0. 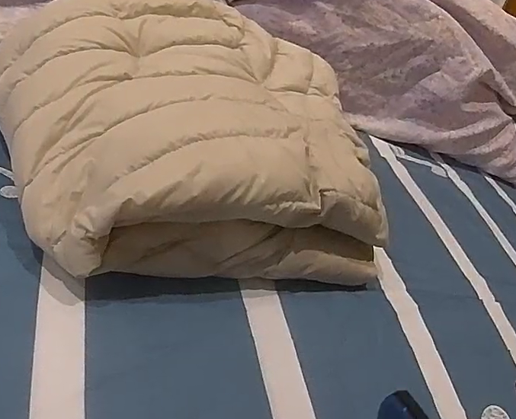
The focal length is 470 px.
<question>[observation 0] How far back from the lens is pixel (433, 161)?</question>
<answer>26.7 in</answer>
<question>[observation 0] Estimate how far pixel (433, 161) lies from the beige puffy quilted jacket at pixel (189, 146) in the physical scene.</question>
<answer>20.3 in</answer>
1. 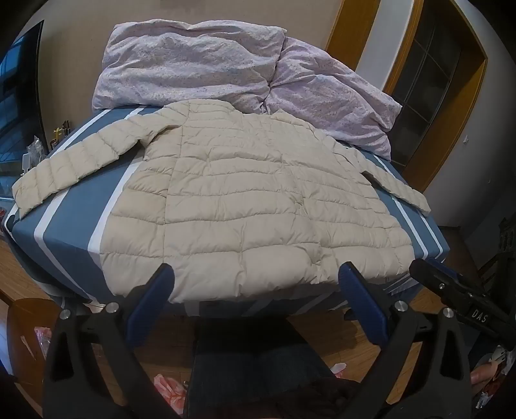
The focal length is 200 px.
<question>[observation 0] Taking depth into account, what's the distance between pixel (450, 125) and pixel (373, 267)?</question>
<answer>15.9 in</answer>
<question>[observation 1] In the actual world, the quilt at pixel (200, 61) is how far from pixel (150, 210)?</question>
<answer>20.8 in</answer>
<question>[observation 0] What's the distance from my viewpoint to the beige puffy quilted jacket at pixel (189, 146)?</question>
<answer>10.5 in</answer>
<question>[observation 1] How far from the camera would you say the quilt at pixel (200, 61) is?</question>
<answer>18.7 in</answer>
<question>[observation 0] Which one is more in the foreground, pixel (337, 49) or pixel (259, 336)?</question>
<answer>pixel (259, 336)</answer>
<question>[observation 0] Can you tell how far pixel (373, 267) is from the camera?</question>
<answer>14.2 in</answer>
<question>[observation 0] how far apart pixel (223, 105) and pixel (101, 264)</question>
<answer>5.2 in</answer>
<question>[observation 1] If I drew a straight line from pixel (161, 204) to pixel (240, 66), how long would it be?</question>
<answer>20.5 in</answer>
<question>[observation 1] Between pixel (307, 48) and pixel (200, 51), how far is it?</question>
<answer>14.1 in</answer>
